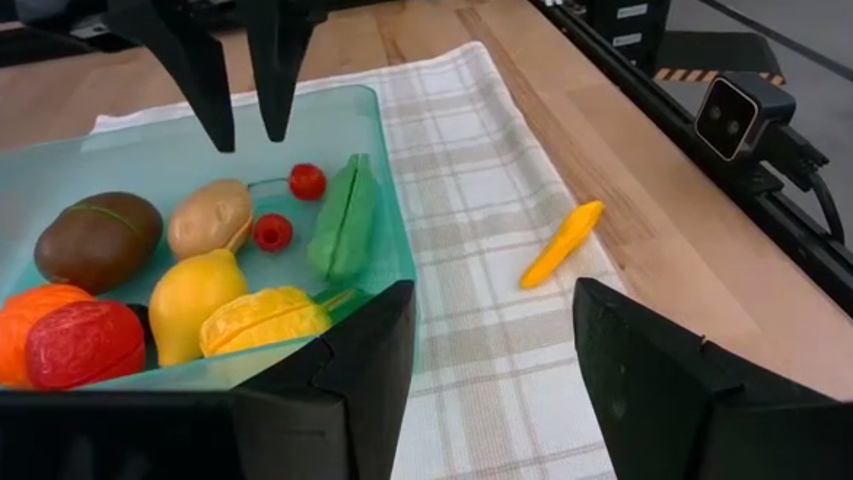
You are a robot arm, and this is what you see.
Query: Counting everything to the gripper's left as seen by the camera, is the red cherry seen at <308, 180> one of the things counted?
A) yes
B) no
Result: A
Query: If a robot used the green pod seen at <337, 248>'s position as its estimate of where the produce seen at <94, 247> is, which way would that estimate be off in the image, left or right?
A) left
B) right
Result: B
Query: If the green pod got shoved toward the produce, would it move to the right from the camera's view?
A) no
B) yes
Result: A
